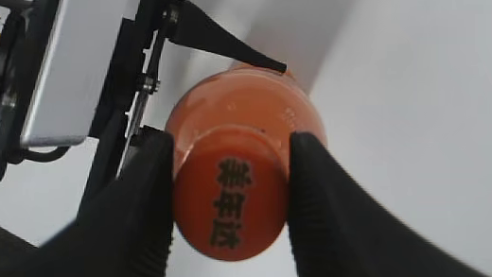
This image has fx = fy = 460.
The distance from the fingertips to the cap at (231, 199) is 0.5 in.
